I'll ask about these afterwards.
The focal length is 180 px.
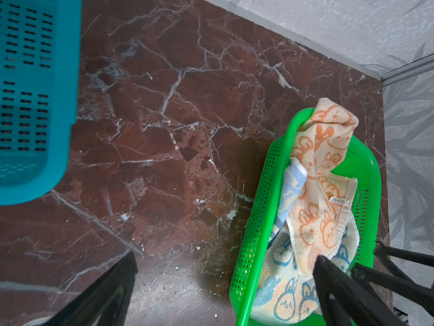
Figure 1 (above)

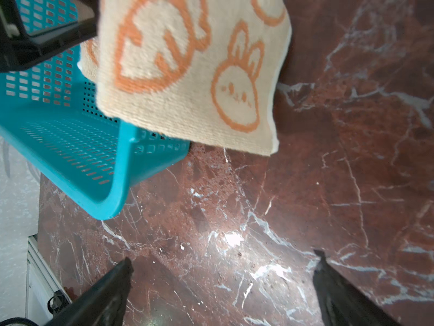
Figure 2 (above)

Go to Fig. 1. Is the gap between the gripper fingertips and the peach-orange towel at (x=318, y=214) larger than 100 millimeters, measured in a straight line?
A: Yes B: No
A

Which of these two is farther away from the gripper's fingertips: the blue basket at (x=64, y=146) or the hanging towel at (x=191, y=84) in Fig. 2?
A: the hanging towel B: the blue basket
B

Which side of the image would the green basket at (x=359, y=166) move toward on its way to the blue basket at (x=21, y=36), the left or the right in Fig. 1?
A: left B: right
A

